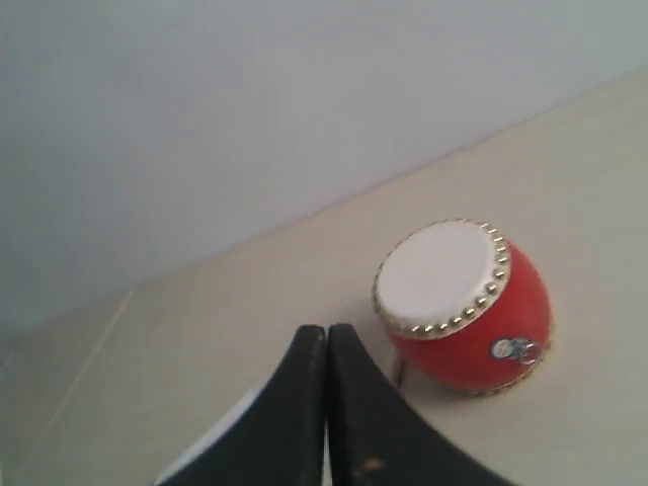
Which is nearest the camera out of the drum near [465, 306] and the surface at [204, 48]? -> drum near [465, 306]
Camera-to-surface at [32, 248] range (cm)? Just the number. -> 105.0
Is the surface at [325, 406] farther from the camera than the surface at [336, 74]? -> No
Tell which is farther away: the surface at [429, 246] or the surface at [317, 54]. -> surface at [317, 54]
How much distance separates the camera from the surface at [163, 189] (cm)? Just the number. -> 85.2
